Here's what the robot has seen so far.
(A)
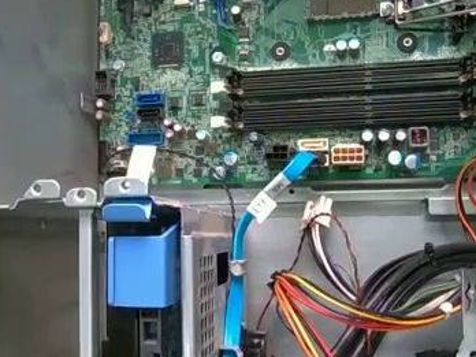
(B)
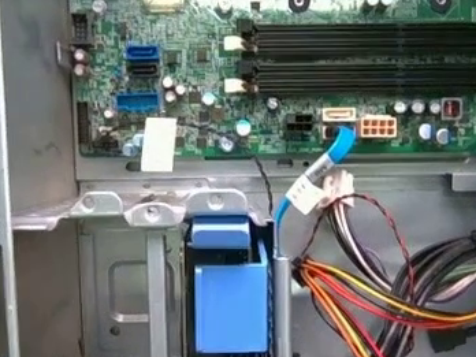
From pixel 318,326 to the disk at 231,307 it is 17 centimeters.
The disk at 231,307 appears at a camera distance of 16 centimeters.
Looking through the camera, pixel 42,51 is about 26 centimeters away.
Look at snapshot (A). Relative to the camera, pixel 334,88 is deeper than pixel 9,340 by 7 centimeters.
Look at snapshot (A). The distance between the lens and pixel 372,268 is 33 centimeters.
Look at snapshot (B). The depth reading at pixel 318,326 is 32 centimeters.
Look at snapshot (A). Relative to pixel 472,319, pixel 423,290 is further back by 4 centimeters.
